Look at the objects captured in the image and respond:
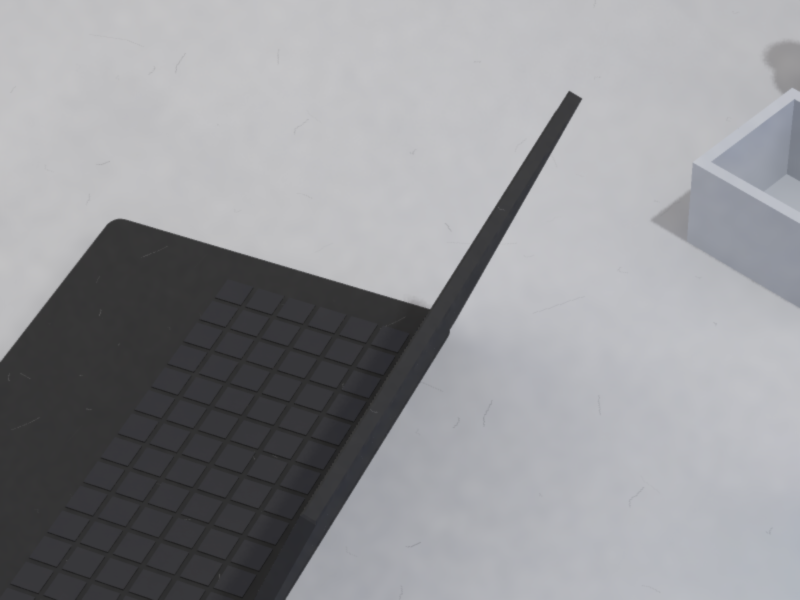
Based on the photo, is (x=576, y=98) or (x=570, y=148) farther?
(x=570, y=148)

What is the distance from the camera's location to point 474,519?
1.47m

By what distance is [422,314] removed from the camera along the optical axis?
1568mm

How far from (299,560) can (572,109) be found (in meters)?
0.28

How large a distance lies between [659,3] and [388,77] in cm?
18.4

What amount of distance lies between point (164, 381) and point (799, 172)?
0.40 m

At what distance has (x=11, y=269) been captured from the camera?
1.62m

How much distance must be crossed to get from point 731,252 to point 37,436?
1.321ft

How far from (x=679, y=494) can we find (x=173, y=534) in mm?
264

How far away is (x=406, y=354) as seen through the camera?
4.235ft

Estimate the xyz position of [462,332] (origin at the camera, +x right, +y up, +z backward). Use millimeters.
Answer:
(35, -18, -1575)

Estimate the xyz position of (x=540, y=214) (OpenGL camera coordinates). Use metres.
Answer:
(0.081, 0.049, -1.645)

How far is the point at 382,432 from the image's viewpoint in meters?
1.42

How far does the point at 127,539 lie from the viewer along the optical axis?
144.9 cm

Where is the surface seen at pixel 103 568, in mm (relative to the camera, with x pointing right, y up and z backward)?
(-149, -135, -1435)

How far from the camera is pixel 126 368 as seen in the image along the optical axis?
1541mm

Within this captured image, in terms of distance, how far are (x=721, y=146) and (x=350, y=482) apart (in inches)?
13.60

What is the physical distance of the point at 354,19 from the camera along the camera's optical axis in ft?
5.84

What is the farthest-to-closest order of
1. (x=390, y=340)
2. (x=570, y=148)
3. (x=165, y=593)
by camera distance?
1. (x=570, y=148)
2. (x=390, y=340)
3. (x=165, y=593)

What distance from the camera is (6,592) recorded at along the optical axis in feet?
4.67

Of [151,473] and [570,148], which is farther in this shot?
[570,148]

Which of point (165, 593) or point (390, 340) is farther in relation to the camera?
point (390, 340)

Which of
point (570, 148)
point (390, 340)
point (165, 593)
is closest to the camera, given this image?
point (165, 593)
